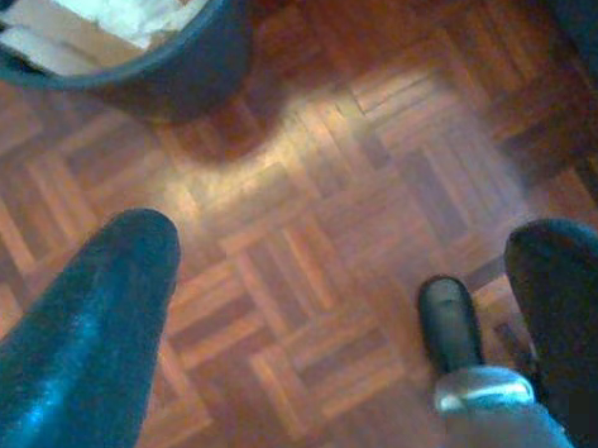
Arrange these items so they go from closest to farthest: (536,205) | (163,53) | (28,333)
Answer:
1. (28,333)
2. (163,53)
3. (536,205)

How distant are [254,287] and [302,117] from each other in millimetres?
234

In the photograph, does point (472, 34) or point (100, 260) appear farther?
point (472, 34)

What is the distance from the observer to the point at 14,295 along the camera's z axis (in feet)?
2.33

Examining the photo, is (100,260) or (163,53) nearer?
(100,260)

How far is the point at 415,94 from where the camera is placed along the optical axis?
667mm

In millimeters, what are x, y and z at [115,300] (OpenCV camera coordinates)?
(-25, 10, 71)

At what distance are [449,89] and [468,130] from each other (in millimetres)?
60

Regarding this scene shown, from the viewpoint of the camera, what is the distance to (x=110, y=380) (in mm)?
67

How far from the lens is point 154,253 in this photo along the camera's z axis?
88 millimetres

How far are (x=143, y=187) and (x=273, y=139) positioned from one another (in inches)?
7.38

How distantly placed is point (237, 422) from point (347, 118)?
0.42 meters

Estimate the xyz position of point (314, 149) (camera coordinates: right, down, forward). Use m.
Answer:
(0.020, -0.098, 0.677)

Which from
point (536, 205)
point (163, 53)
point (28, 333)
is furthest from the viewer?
point (536, 205)

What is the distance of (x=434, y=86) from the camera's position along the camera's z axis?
2.185ft

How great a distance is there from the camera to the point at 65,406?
58 millimetres

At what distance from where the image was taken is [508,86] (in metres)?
0.66

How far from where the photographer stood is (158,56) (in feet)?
1.31

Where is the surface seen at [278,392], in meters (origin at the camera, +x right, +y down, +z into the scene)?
(-0.026, 0.220, 0.677)

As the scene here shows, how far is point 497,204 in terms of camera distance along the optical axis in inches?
25.93

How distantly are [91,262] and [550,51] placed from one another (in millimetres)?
721

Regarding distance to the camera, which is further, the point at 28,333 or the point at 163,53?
the point at 163,53

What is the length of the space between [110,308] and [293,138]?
0.62 meters
